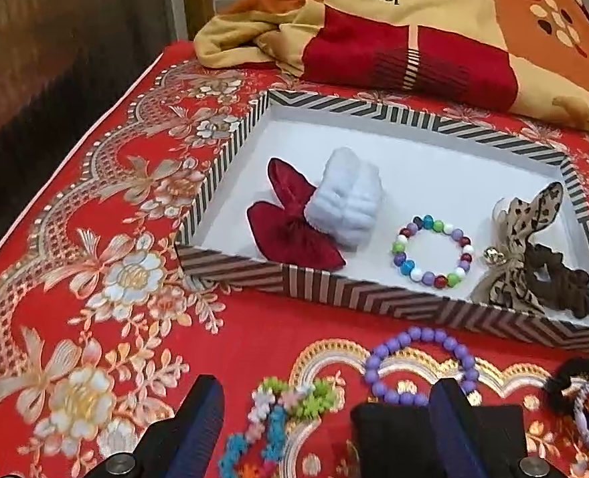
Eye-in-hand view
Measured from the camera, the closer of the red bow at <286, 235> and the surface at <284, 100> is the red bow at <286, 235>.
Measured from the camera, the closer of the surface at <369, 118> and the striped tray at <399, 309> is the striped tray at <399, 309>.
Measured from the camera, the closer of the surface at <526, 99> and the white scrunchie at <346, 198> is the white scrunchie at <346, 198>.
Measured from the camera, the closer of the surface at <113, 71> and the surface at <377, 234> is the surface at <377, 234>.
